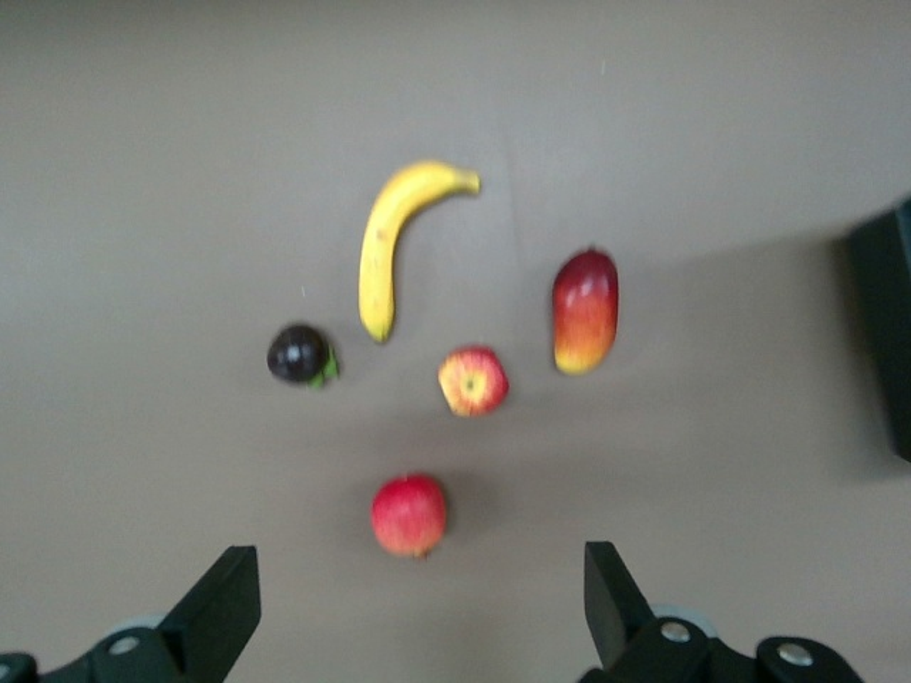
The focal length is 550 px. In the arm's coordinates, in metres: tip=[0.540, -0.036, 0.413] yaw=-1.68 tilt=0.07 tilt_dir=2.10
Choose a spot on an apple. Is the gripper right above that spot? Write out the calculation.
Apple: pixel (471, 380)
Where the gripper would land: (469, 365)
Gap right in the image: about 0.002 m
Gap up in the image: about -0.014 m
Image right, in the arm's axes = (cos(yaw), sin(yaw)) = (cos(-1.68), sin(-1.68)) = (-0.109, -0.994)
Image up, in the arm's axes = (-sin(yaw), cos(yaw)) = (0.994, -0.109)
Move = gap right * image right + gap up * image up = 0.002 * (-0.109, -0.994) + (-0.014) * (0.994, -0.109) = (-0.014, 0.000) m
Target = tip + move = (0.540, -0.036) + (-0.014, 0.000) = (0.526, -0.036) m
Length of the move = sqrt((-0.014)^2 + 0.000^2) = 0.014 m
Lined up (within 0.02 m)? 0.014 < 0.02, so yes
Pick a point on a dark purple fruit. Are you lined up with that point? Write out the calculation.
Dark purple fruit: pixel (302, 353)
Where the gripper would land: (469, 365)
Gap right in the image: about -0.160 m
Gap up in the image: about 0.013 m
Image right, in the arm's axes = (cos(yaw), sin(yaw)) = (cos(-1.68), sin(-1.68)) = (-0.109, -0.994)
Image up, in the arm's axes = (-sin(yaw), cos(yaw)) = (0.994, -0.109)
Move = gap right * image right + gap up * image up = -0.160 * (-0.109, -0.994) + 0.013 * (0.994, -0.109) = (0.030, 0.158) m
Target = tip + move = (0.540, -0.036) + (0.030, 0.158) = (0.570, 0.122) m
Length of the move = sqrt(0.030^2 + 0.158^2) = 0.161 m
Lined up (within 0.02 m)? 0.161 >= 0.02, so no
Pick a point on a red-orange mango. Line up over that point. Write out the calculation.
Red-orange mango: pixel (585, 310)
Where the gripper would land: (469, 365)
Gap right in the image: about 0.108 m
Gap up in the image: about 0.049 m
Image right, in the arm's axes = (cos(yaw), sin(yaw)) = (cos(-1.68), sin(-1.68)) = (-0.109, -0.994)
Image up, in the arm's axes = (-sin(yaw), cos(yaw)) = (0.994, -0.109)
Move = gap right * image right + gap up * image up = 0.108 * (-0.109, -0.994) + 0.049 * (0.994, -0.109) = (0.037, -0.113) m
Target = tip + move = (0.540, -0.036) + (0.037, -0.113) = (0.577, -0.149) m
Length of the move = sqrt(0.037^2 + (-0.113)^2) = 0.119 m
Lined up already (within 0.02 m)? 0.119 >= 0.02, so no
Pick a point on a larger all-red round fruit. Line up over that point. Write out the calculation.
Larger all-red round fruit: pixel (409, 515)
Where the gripper would land: (469, 365)
Gap right in the image: about -0.061 m
Gap up in the image: about -0.147 m
Image right, in the arm's axes = (cos(yaw), sin(yaw)) = (cos(-1.68), sin(-1.68)) = (-0.109, -0.994)
Image up, in the arm's axes = (-sin(yaw), cos(yaw)) = (0.994, -0.109)
Move = gap right * image right + gap up * image up = -0.061 * (-0.109, -0.994) + (-0.147) * (0.994, -0.109) = (-0.139, 0.077) m
Target = tip + move = (0.540, -0.036) + (-0.139, 0.077) = (0.401, 0.041) m
Length of the move = sqrt((-0.139)^2 + 0.077^2) = 0.159 m
Lined up already (within 0.02 m)? 0.159 >= 0.02, so no
